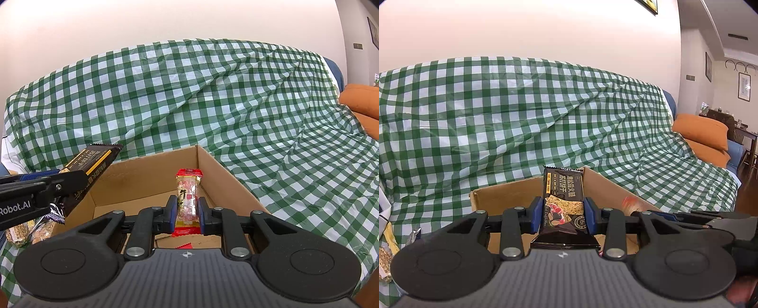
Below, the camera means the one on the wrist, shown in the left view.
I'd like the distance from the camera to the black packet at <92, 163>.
That's 16.5 centimetres.

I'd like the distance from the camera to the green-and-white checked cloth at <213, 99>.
That's 63.5 centimetres.

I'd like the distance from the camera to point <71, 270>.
That's 3.9 centimetres.

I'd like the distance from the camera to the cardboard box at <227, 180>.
That's 28.0 centimetres.

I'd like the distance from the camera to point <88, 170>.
That's 15.6 centimetres.

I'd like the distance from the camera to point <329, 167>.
That's 44.6 centimetres.

